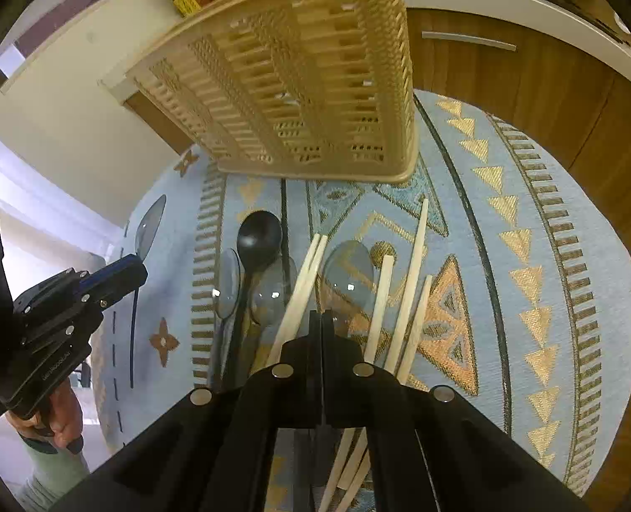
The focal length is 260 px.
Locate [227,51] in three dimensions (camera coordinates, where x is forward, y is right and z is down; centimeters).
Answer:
(9.1, -4.4, -10.0)

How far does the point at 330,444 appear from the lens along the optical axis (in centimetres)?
13.1

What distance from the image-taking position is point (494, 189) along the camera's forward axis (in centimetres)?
14.8

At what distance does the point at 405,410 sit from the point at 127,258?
0.625ft

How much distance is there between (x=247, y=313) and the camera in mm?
176

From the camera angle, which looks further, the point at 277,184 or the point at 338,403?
the point at 277,184

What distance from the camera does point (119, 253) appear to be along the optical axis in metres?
0.264

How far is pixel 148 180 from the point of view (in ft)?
1.740

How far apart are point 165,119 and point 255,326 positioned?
576 mm

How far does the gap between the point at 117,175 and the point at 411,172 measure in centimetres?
60.1

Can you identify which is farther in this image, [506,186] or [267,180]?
[267,180]

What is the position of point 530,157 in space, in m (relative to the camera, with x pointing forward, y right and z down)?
(0.143, 0.174, -0.081)

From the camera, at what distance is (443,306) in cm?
13.8

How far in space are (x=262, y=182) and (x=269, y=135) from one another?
2.35 inches

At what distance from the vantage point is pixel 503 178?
148 millimetres

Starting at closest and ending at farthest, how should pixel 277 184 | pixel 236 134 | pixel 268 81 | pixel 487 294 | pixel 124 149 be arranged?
1. pixel 268 81
2. pixel 487 294
3. pixel 236 134
4. pixel 277 184
5. pixel 124 149

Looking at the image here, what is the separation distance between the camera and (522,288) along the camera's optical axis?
123mm

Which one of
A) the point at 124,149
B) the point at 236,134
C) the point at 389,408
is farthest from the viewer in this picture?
the point at 124,149

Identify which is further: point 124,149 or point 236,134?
point 124,149

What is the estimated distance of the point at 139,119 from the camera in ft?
1.508

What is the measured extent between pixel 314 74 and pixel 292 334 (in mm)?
150

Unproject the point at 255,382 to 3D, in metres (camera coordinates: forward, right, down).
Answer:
(0.074, -0.019, 0.040)

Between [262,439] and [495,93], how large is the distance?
49.3 centimetres
